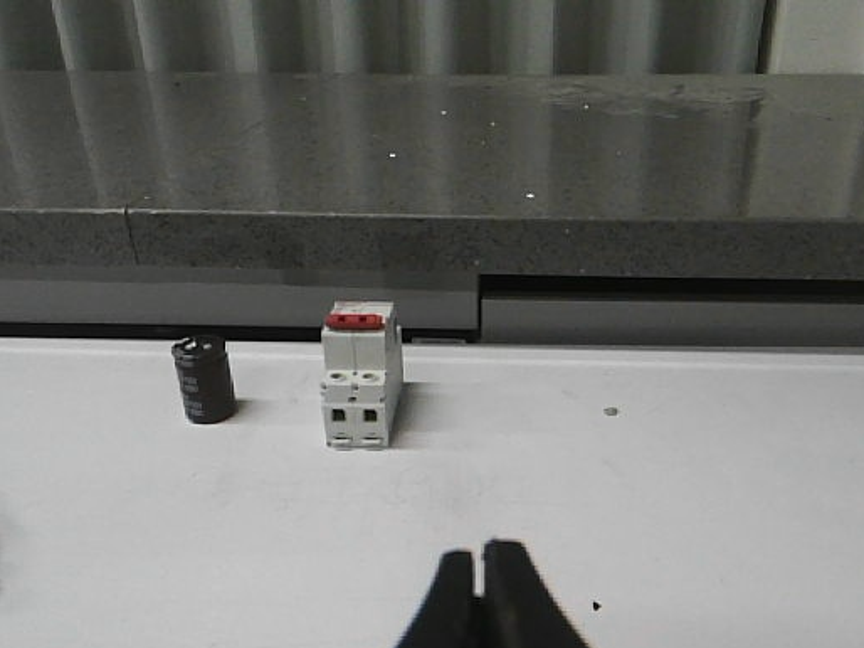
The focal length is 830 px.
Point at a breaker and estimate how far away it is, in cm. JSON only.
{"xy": [358, 337], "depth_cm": 45.2}
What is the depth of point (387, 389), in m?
0.46
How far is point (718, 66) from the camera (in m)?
1.06
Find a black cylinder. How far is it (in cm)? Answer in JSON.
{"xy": [202, 366], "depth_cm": 47.6}
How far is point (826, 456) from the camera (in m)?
0.46
